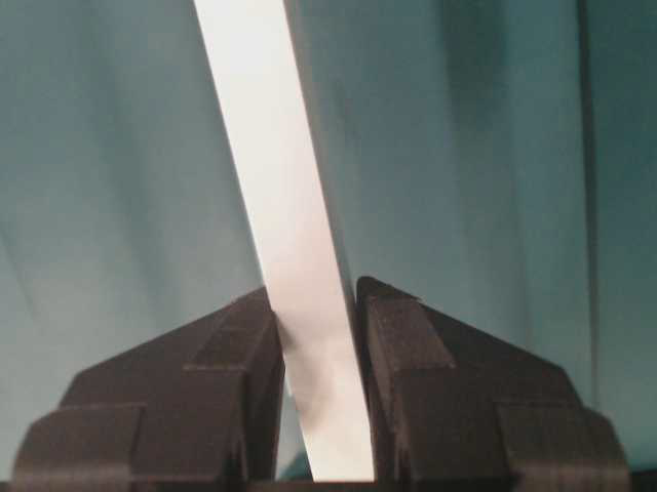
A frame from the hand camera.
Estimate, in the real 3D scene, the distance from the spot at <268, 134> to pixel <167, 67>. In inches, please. About 10.1 inches.
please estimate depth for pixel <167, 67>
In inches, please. About 13.9 inches.
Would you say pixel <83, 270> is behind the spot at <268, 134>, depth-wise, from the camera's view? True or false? True.
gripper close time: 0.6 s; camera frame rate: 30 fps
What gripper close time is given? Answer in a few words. 0.6 s
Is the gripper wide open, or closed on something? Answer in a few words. Closed on something
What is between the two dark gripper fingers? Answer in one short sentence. A long, pale strip is between the two dark gripper fingers.
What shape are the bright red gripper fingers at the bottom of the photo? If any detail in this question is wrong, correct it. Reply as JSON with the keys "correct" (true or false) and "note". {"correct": false, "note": "The gripper fingers are dark, nearly black, not bright red. They look blocky and narrow towards the middle."}
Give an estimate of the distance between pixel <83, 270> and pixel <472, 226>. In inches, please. About 9.0 inches.
